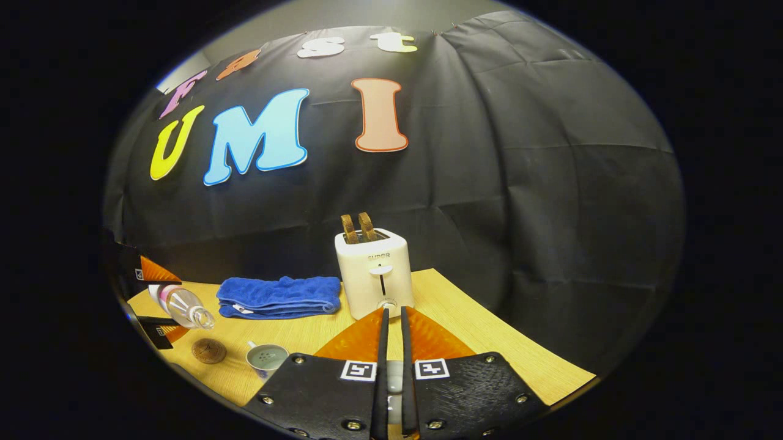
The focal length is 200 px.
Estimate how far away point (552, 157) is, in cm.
33.3
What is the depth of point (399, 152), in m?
0.558
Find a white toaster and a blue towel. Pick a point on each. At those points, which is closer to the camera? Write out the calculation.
White toaster: at (374, 261), depth ≈ 31.0 cm
Blue towel: at (286, 298), depth ≈ 36.9 cm
Compare the depths: 31.0 < 36.9
Answer: white toaster
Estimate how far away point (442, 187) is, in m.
0.579
